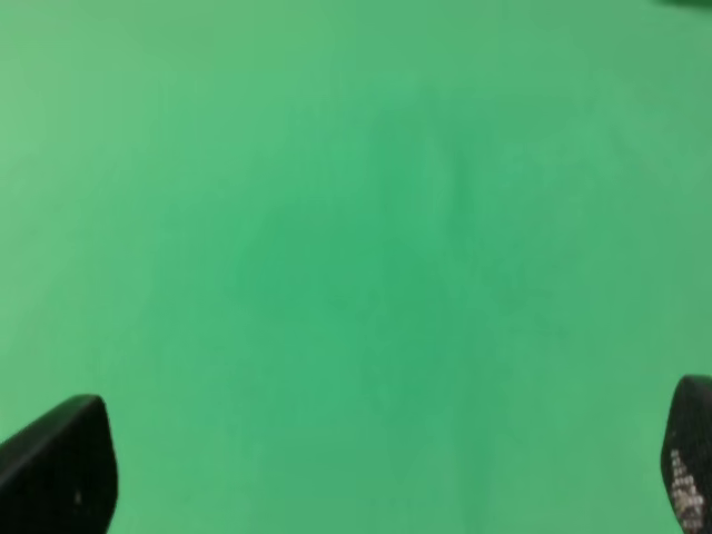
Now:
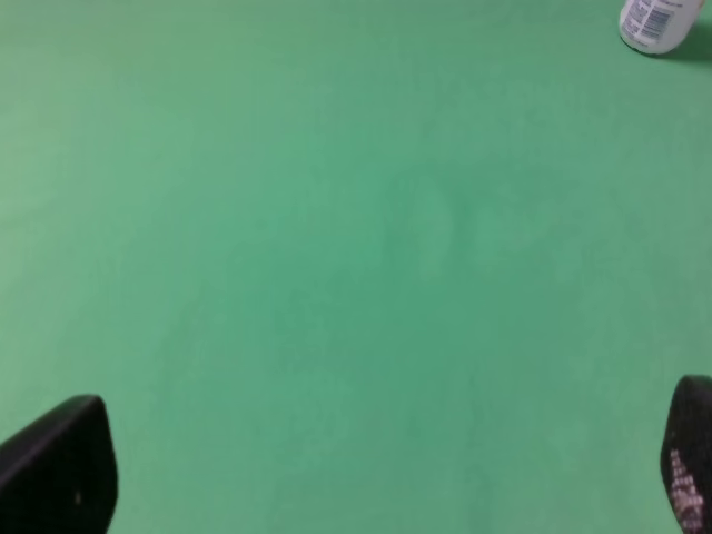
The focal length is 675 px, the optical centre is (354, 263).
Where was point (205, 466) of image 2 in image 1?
[197, 435]
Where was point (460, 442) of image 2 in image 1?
[455, 410]
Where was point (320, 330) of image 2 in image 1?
[314, 297]
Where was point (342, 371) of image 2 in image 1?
[336, 338]
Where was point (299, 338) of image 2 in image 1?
[292, 305]
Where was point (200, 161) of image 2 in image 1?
[188, 118]
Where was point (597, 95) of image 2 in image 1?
[602, 47]
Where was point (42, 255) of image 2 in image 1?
[25, 217]
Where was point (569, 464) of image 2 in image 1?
[564, 432]
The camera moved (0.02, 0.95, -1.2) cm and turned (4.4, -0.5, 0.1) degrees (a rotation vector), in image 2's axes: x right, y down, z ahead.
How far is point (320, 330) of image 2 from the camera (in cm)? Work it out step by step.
In image 1: (314, 297)
Lens distortion: small
Without the rotation = (314, 297) rotated by (-4.4, 0.5, -0.1) degrees = (320, 349)
Disparity in y = 349 - 330 = 19 px
Pixels from centre = 349 - 263 = 86 px
Depth = (focal length × move down - pixels from centre × move ahead) / disparity = (675 × 0.95 - 86 × (-1.2)) / 19 = (641.25 - (-103.2)) / 19 = 744.45 / 19 = 39.2 cm
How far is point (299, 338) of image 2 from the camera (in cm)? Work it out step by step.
In image 1: (292, 305)
Lens distortion: small
Without the rotation = (292, 305) rotated by (-4.4, 0.5, -0.1) degrees = (298, 357)
Disparity in y = 357 - 338 = 19 px
Pixels from centre = 357 - 263 = 94 px
Depth = (focal length × move down - pixels from centre × move ahead) / disparity = (675 × 0.95 - 94 × (-1.2)) / 19 = (641.25 - (-112.8)) / 19 = 754.05 / 19 = 39.7 cm
